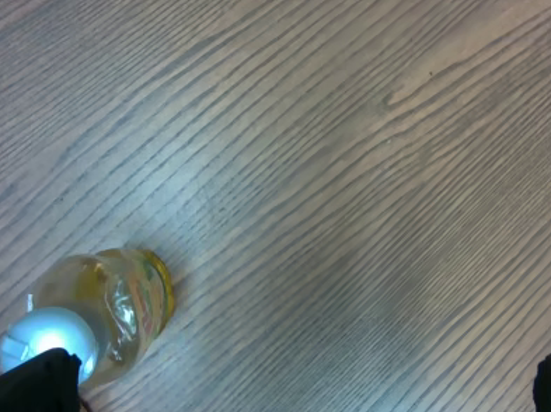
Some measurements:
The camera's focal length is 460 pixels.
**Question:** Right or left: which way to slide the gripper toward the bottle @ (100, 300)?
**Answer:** left

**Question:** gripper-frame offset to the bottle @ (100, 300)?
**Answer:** 0.091 m left, 0.042 m down, 0.083 m forward

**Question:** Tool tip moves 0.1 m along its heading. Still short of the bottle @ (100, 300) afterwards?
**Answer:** nope

